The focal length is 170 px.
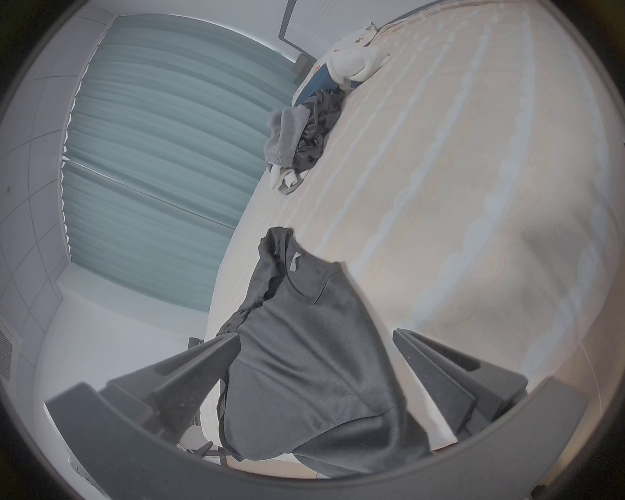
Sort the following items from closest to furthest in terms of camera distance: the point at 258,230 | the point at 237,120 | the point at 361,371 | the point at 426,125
the point at 361,371 → the point at 426,125 → the point at 258,230 → the point at 237,120

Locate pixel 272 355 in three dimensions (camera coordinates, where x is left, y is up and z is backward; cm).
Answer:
(6.1, -16.3, -23.2)

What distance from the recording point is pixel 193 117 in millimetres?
1019

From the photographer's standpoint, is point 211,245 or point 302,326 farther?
point 211,245

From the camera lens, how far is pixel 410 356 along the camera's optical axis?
0.069 meters

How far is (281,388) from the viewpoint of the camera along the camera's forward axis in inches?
7.25

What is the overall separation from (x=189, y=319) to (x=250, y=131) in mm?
2627

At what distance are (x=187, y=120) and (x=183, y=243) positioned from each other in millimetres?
1283

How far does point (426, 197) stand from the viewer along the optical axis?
0.408 ft

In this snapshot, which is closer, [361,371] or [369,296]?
[361,371]

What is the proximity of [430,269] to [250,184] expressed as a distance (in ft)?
5.635

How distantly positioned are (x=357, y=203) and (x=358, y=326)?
0.139m

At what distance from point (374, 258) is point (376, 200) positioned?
0.220ft

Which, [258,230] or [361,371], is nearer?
[361,371]

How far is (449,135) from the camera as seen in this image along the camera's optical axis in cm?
11.2

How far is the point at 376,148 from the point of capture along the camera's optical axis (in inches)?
7.90

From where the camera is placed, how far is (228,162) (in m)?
1.358

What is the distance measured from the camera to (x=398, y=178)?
0.157m

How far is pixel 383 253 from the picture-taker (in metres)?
0.147

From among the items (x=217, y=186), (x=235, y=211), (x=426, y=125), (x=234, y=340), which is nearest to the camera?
(x=234, y=340)

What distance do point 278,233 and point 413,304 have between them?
0.879ft

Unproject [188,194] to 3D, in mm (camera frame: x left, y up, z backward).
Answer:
(1214, 553, -1394)

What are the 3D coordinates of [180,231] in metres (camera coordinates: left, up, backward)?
(1.458, 0.205, -1.571)
